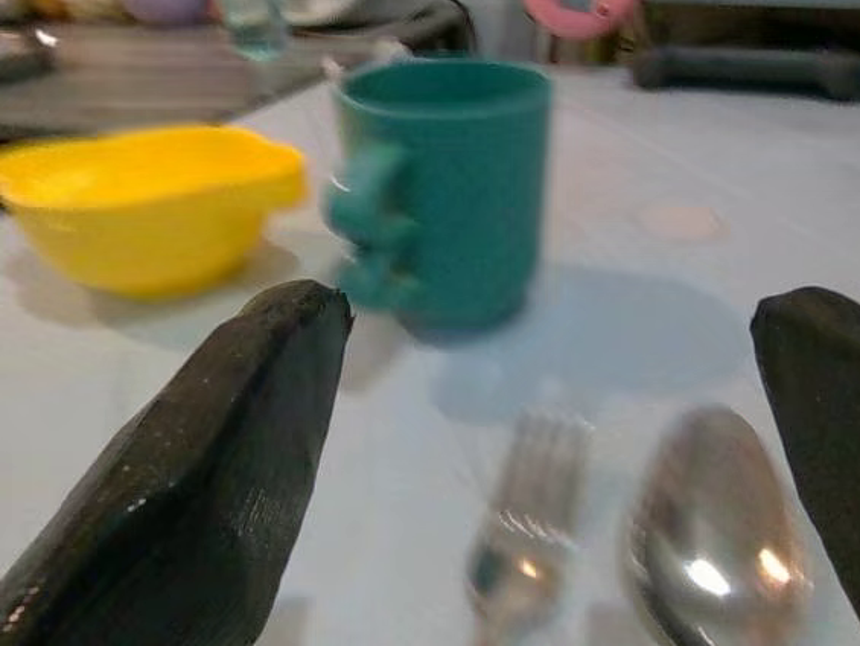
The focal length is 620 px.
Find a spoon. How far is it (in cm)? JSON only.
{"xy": [717, 532], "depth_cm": 14.7}
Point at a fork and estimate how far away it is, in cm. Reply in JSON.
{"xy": [525, 538], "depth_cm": 16.1}
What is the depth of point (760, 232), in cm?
32.8
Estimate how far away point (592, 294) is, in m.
0.277
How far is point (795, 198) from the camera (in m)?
0.364
